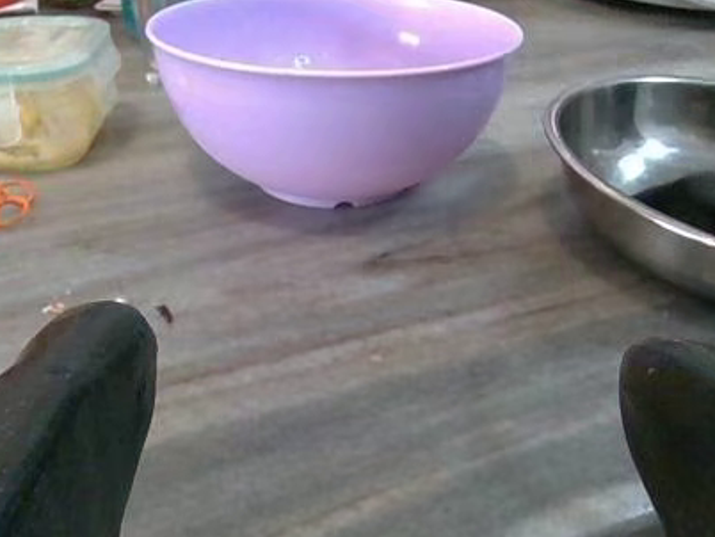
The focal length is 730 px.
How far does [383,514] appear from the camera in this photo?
15.5 centimetres

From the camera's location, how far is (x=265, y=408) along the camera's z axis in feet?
0.603

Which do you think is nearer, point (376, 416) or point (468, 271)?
point (376, 416)

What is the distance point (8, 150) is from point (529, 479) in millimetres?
244

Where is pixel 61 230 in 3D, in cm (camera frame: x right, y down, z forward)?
(-10.9, -1.4, 26.3)

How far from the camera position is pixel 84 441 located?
7.2 cm

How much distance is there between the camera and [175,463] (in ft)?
0.547

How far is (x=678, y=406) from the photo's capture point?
88mm

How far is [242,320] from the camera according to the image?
21.6 cm

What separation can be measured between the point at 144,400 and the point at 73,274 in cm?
15.7

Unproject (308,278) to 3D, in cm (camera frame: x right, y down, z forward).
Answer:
(-1.6, 0.3, 23.7)

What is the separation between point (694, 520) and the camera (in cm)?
8.2

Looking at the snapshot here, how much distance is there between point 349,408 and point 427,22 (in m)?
0.203

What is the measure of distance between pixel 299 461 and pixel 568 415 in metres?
0.070

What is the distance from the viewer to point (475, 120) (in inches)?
9.90

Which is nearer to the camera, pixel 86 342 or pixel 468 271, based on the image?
pixel 86 342

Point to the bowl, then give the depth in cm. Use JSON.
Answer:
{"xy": [333, 86], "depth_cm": 21.8}

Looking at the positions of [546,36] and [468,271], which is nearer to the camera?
[468,271]
